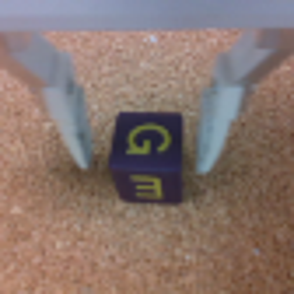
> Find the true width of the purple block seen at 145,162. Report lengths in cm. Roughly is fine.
The true width of the purple block seen at 145,162 is 3 centimeters.
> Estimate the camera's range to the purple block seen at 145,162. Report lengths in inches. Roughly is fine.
Looking through the camera, the purple block seen at 145,162 is about 7 inches away.
